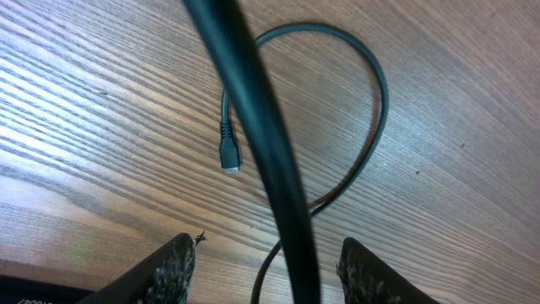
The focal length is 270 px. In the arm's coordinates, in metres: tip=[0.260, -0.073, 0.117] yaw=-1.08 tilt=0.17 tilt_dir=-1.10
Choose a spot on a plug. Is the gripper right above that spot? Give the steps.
Plug: pixel (229, 151)
Spot straight below the gripper: (240, 121)
Gap right in the image ~ -0.009 m
Gap up in the image ~ -0.023 m
Image right, in the arm's axes = (cos(yaw), sin(yaw)) = (cos(-1.08), sin(-1.08)) = (0.471, -0.882)
Image up, in the arm's axes = (-sin(yaw), cos(yaw)) = (0.882, 0.471)
Move = gap right * image right + gap up * image up = -0.009 * (0.471, -0.882) + (-0.023) * (0.882, 0.471) = (-0.025, -0.003) m
New position = tip + move = (0.260, -0.073) + (-0.025, -0.003) = (0.235, -0.076) m
Distance to move = sqrt((-0.025)**2 + (-0.003)**2) = 0.025 m
Lined up (within 0.02 m)? 0.025 >= 0.02, so no
